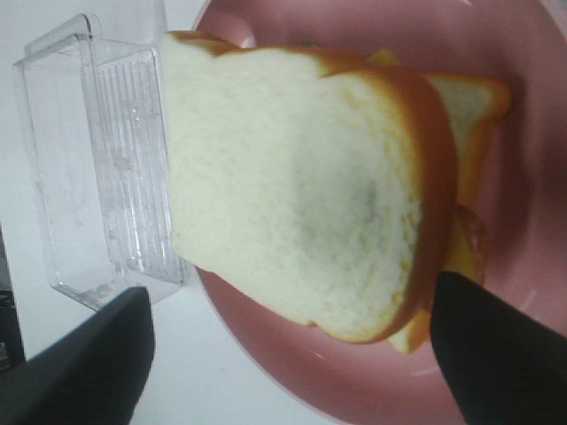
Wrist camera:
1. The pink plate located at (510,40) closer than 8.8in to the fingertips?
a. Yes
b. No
a
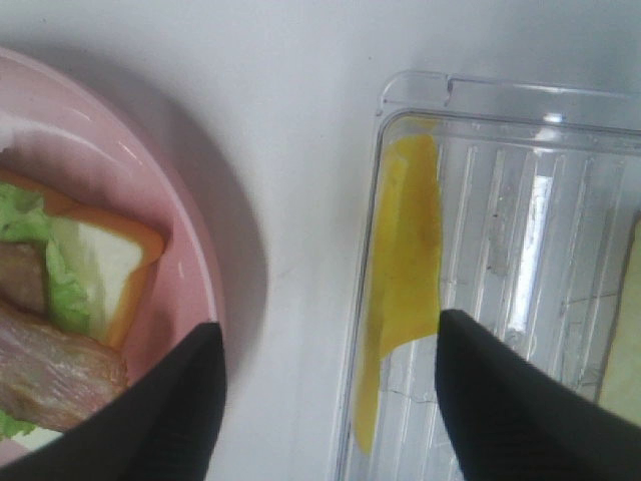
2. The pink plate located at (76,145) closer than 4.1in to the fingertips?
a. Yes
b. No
b
